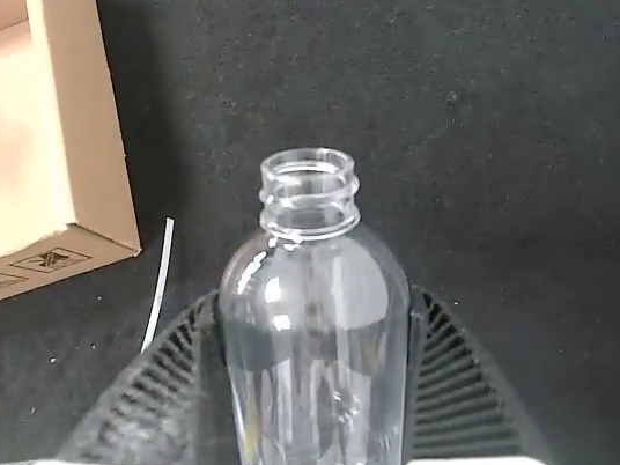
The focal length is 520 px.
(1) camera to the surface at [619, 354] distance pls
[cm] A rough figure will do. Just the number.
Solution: 19
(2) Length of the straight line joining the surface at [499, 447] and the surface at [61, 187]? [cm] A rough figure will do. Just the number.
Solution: 17
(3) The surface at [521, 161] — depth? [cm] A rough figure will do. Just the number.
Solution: 22
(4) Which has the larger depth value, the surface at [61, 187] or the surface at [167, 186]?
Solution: surface at [167, 186]
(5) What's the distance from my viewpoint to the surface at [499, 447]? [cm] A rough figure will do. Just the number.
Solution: 8
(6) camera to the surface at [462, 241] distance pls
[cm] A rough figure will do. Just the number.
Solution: 21
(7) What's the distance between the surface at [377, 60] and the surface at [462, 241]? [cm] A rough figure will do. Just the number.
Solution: 9
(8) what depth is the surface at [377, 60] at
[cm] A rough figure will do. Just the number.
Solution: 24
